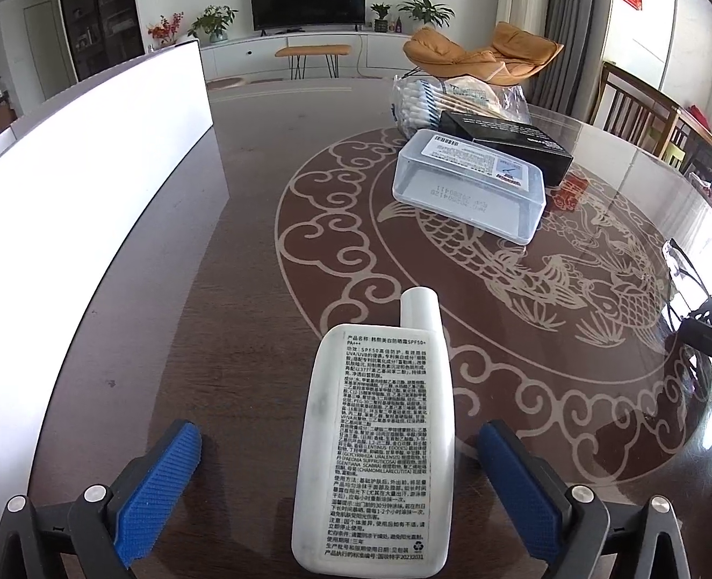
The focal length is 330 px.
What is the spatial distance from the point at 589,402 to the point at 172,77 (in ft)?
1.169

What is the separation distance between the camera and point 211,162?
243 mm

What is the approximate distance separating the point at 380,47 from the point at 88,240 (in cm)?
274.9

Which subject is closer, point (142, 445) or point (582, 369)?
point (142, 445)

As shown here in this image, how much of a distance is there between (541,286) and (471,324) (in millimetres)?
58

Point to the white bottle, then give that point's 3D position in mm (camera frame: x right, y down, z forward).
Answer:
(375, 453), at (6, 50, 92)

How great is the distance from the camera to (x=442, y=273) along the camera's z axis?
16.6cm

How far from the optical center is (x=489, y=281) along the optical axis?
0.539 ft

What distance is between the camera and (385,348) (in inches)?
4.53

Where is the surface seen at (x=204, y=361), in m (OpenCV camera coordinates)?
(-0.064, 0.030, 0.127)

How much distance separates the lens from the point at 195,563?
0.074 meters

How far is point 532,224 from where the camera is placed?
0.173 metres

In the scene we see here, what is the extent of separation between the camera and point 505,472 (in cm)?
8.2

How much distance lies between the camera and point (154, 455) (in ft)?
0.243

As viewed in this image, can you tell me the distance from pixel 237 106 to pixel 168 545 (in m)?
0.421

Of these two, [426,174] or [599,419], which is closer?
[599,419]

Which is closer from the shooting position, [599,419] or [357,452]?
[357,452]

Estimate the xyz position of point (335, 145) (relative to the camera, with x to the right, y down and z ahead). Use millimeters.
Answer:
(-15, -120, 258)
